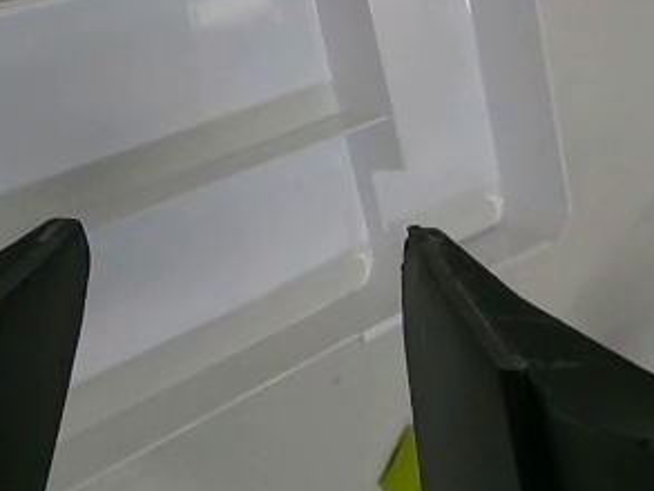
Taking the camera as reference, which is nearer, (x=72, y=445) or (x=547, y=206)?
(x=72, y=445)

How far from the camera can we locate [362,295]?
0.40 metres

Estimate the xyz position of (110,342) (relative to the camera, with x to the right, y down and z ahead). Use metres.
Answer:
(-0.083, 0.037, 0.336)

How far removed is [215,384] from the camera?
36.8cm

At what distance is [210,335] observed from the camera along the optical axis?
363 millimetres

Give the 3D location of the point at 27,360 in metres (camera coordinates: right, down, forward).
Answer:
(-0.040, 0.015, 0.116)

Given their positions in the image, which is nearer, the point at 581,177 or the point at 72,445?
the point at 72,445

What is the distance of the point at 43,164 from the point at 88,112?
2.5cm

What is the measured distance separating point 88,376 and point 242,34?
0.485 ft

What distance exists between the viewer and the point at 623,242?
1.734ft

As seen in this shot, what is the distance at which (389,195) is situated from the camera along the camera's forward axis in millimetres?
414

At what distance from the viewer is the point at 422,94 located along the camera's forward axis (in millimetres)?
418

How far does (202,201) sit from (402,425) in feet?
0.52

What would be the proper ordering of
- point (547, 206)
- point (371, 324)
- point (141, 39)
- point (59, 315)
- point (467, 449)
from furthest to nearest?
point (547, 206)
point (371, 324)
point (141, 39)
point (59, 315)
point (467, 449)

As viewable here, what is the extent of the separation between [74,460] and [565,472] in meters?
0.30

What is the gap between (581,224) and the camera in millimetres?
502

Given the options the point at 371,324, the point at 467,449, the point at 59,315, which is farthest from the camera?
the point at 371,324

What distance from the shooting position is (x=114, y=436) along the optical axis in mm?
345

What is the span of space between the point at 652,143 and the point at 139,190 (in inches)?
13.32

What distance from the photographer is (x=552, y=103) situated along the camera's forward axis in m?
0.41

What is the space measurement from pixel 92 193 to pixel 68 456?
0.10 m

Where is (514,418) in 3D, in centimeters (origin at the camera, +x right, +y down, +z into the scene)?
(1.6, 1.5, 7.9)

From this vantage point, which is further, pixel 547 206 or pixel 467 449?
pixel 547 206
